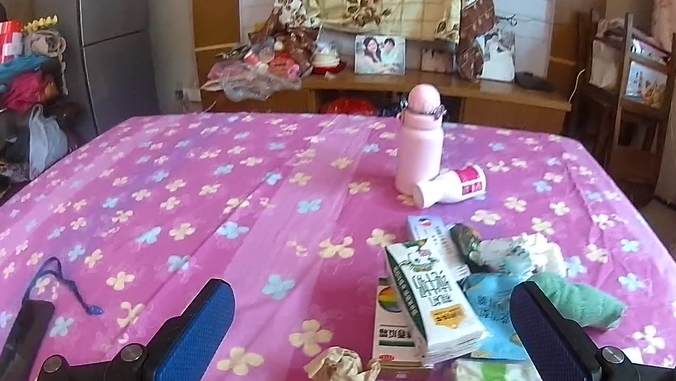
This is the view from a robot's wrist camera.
- how long is the pink bottle at (419, 138) actually, not in the image
In cm, please.
= 14.5
- Width across the pink bottle at (419, 138), please. In cm, please.
= 6.5
- How far off is the pink bottle at (419, 138) from the small white bottle at (452, 186) (cm)?
= 8.5
